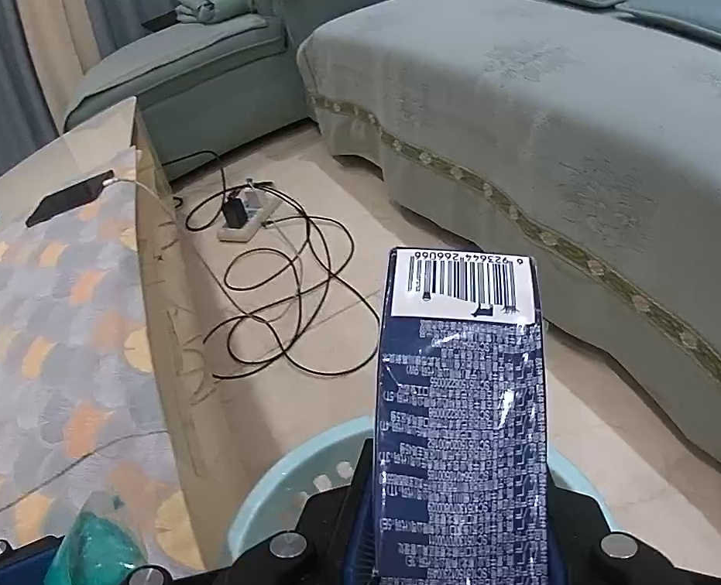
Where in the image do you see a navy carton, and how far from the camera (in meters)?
(456, 481), 0.090 meters

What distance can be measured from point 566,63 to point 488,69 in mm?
113

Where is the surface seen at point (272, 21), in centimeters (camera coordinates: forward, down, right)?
(127.7, -82.5, -30.2)

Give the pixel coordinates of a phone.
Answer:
(67, 199)

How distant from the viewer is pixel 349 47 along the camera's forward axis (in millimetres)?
946

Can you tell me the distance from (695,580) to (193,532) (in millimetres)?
267

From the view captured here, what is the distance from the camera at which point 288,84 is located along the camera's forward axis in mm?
1409

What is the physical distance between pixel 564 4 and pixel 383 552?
3.360 ft

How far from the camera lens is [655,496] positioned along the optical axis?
0.517 meters

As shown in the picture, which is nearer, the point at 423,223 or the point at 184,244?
the point at 423,223

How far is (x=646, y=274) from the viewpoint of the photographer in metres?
0.502

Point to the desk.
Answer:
(161,272)

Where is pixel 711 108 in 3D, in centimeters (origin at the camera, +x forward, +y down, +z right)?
(42.2, -23.5, 39.7)

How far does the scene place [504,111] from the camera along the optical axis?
60.6cm

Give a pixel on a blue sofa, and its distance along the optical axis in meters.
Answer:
(609, 149), 0.471 meters

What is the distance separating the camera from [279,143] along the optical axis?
5.005 ft

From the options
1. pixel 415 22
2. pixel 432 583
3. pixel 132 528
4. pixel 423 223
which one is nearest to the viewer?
pixel 432 583

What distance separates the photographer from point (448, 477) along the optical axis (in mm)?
91

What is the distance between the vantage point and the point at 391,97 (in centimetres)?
88.4

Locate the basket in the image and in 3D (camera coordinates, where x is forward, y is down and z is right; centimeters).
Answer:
(276, 490), at (31.7, 13.8, -6.4)

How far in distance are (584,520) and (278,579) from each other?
0.205ft

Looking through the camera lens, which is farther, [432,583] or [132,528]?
[132,528]
